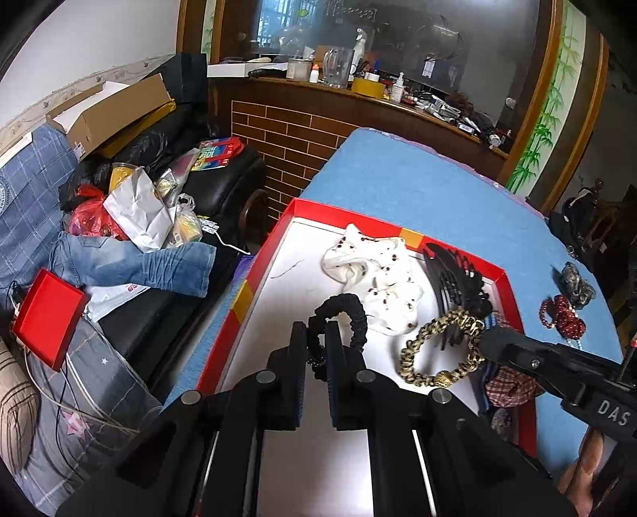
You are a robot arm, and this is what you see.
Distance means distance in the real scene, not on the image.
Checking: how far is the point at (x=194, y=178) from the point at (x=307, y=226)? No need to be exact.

The point at (x=194, y=178) and the point at (x=307, y=226) are 71 centimetres apart.

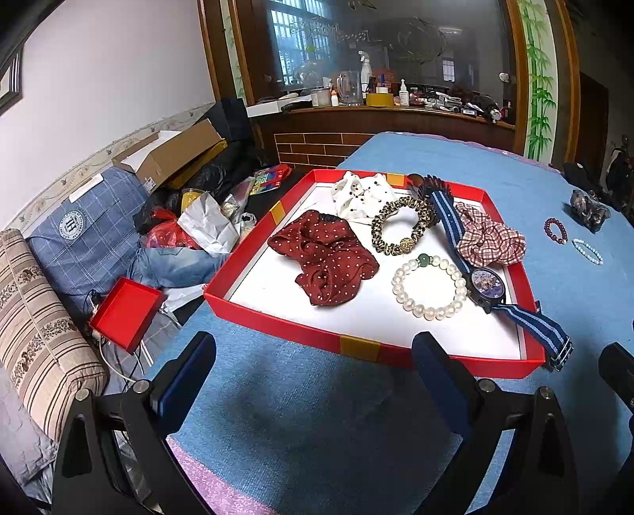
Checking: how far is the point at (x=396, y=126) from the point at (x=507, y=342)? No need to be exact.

The point at (x=396, y=126) and the point at (x=507, y=342) are 86 centimetres apart.

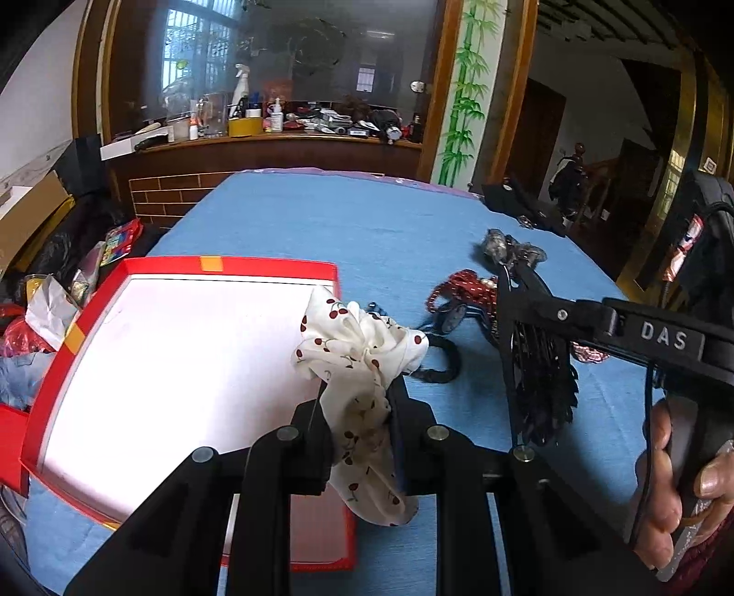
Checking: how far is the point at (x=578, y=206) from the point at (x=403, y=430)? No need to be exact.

The point at (x=578, y=206) and the point at (x=403, y=430) are 329 centimetres apart.

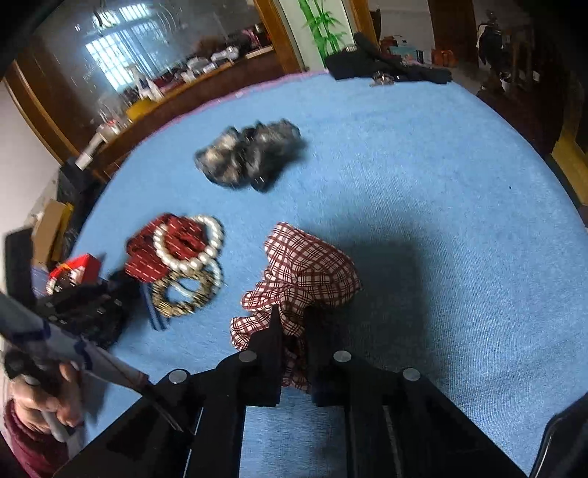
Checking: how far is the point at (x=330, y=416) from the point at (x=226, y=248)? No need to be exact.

The point at (x=330, y=416) and the point at (x=226, y=248) are 15 centimetres apart.

